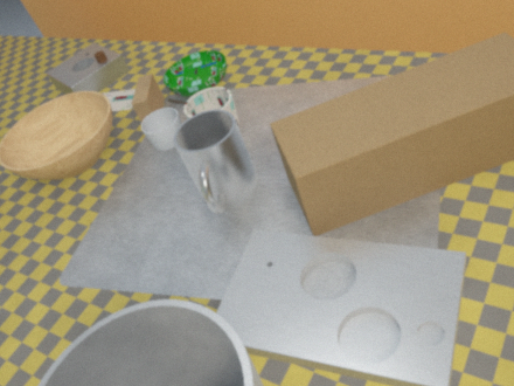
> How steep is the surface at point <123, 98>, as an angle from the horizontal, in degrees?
Around 0 deg.
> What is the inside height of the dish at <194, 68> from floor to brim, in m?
Around 0.014 m.
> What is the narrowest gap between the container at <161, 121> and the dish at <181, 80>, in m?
Around 0.065 m.
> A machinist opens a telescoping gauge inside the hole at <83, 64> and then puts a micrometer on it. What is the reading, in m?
Around 0.041 m.
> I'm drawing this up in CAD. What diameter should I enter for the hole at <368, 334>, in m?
Around 0.051 m.
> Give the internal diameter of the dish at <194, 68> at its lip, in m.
Around 0.098 m.
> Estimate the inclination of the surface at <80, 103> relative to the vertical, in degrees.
Around 25 deg.
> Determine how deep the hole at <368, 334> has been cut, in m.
Around 0.010 m.
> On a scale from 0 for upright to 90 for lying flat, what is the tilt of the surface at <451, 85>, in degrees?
Around 90 deg.
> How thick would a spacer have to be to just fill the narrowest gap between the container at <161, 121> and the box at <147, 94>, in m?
Around 0.015 m.
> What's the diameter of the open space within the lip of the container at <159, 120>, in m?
Around 0.050 m.
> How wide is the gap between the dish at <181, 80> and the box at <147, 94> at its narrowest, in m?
Around 0.011 m.
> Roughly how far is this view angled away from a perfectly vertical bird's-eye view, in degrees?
Around 48 deg.
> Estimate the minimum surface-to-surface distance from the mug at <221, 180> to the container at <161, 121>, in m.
Around 0.094 m.
